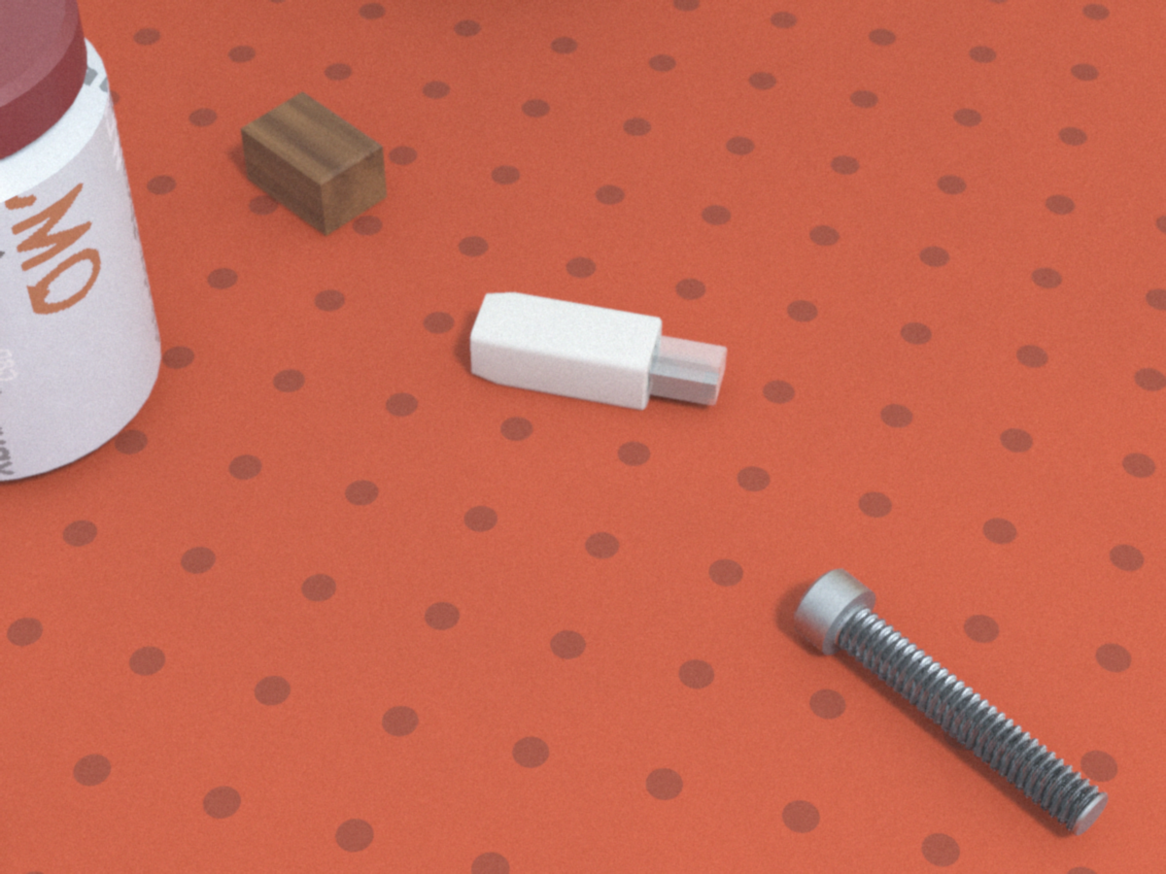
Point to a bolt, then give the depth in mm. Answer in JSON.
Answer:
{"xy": [943, 697], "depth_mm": 398}

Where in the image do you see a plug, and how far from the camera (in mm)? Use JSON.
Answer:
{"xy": [590, 352], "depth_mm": 453}

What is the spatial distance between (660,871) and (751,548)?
7.9 centimetres

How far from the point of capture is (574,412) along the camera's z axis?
461 mm

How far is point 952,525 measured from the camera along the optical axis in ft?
1.45

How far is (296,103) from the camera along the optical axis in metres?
0.50

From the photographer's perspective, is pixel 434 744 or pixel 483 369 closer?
pixel 434 744

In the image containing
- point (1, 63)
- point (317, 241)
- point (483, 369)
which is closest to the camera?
point (1, 63)

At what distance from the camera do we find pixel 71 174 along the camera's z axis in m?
0.40

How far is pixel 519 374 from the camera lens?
0.46 m

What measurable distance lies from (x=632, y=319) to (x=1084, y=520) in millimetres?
105

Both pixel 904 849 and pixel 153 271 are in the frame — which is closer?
pixel 904 849

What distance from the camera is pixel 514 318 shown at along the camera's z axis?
0.46 m

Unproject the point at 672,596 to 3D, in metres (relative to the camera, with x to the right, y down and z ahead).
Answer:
(0.018, 0.032, 0.428)

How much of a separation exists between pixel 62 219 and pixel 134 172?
0.11 m

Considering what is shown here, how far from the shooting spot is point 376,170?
49.7 cm

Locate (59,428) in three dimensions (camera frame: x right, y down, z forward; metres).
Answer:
(-0.108, -0.002, 0.434)

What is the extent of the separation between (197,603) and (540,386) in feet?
0.29

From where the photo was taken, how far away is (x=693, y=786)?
1.306 feet
